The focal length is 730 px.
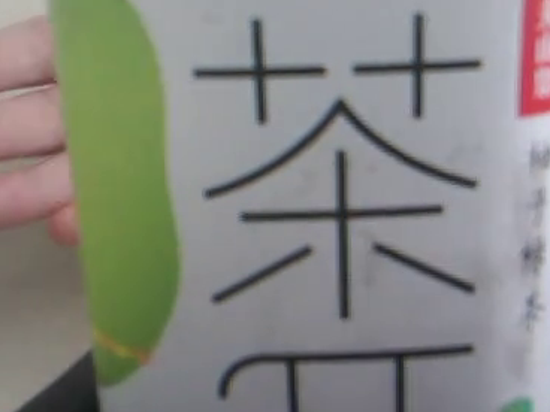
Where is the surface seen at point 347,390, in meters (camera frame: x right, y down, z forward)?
(0.008, 0.020, 0.079)

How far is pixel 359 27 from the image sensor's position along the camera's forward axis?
0.07 meters

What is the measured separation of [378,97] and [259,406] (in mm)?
36

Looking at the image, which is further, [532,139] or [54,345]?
[54,345]

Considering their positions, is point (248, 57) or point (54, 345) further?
point (54, 345)

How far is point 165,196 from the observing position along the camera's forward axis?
0.07m

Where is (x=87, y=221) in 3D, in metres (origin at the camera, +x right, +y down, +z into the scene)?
(-0.020, 0.002, 0.081)

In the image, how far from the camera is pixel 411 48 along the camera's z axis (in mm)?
68

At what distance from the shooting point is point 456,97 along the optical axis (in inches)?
2.74

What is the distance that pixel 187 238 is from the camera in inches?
2.99

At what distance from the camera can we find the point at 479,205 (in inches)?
2.89

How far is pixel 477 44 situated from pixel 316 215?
0.075 ft

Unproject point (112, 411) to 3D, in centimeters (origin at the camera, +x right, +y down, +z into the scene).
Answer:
(-1.9, 2.4, 8.9)

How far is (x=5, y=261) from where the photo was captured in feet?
0.97

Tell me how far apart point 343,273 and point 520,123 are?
24mm

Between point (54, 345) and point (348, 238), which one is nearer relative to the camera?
point (348, 238)

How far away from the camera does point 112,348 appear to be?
84 mm

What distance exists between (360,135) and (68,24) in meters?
0.03

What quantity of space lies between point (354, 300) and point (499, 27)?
31 millimetres

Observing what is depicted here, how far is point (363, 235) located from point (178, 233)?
0.02m

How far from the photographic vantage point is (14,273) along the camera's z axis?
0.29 m
